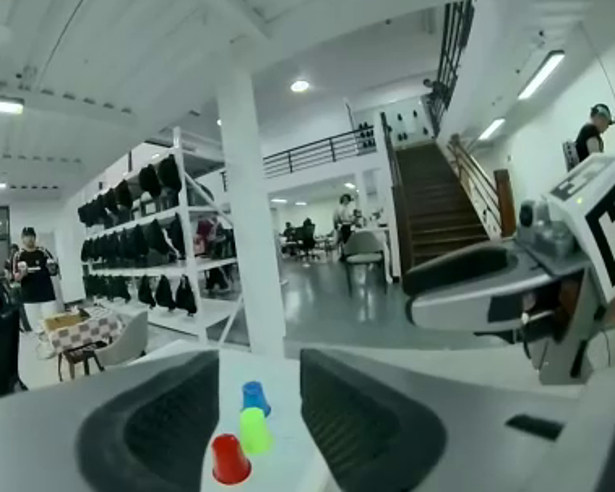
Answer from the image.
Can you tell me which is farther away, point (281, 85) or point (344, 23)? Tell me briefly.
Of the pair point (281, 85) and point (344, 23), the one farther out is point (281, 85).
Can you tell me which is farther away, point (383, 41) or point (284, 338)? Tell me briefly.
Of the pair point (383, 41) and point (284, 338), the one farther out is point (383, 41).
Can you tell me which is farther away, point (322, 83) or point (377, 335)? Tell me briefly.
Of the pair point (322, 83) and point (377, 335), the one farther out is point (322, 83).
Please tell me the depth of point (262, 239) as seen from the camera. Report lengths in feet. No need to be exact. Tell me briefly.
The z-distance from the camera to point (262, 239) is 6 ft.
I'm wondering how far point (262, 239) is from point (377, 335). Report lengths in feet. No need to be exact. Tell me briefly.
As the crow flies, point (377, 335) to point (262, 239) is 4 ft.
